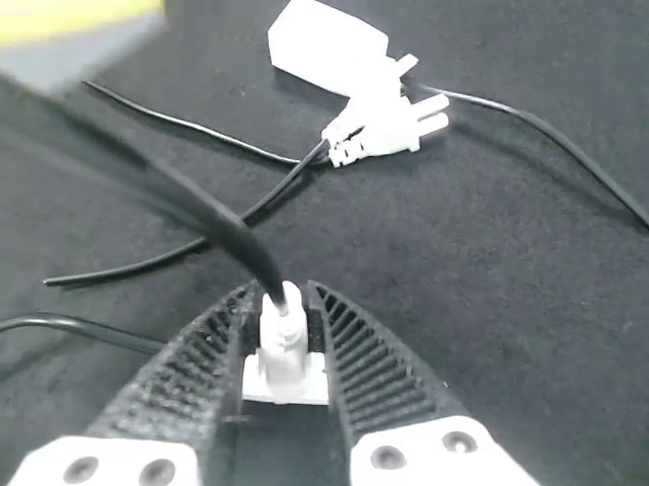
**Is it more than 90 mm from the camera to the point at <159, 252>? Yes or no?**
Yes

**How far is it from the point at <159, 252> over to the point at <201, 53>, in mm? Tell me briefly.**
105 mm

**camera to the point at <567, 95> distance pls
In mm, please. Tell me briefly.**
Depth: 211 mm.

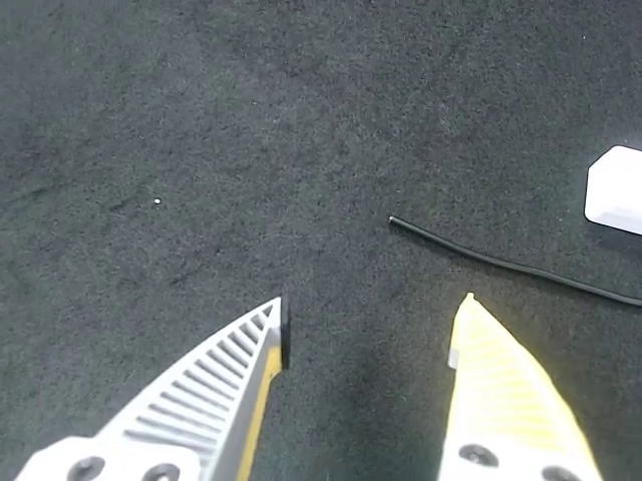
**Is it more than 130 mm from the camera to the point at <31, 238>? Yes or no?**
Yes

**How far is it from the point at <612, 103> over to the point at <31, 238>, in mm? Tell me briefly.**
268 mm

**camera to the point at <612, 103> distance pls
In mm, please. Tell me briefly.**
Depth: 223 mm.

